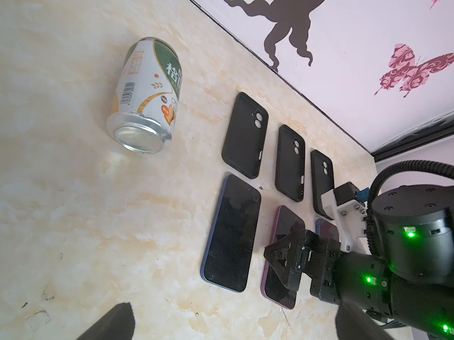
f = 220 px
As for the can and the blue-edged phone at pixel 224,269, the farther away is the blue-edged phone.
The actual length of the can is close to 121 mm.
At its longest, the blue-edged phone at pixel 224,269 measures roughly 145 mm.
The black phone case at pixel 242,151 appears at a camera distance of 374 mm.
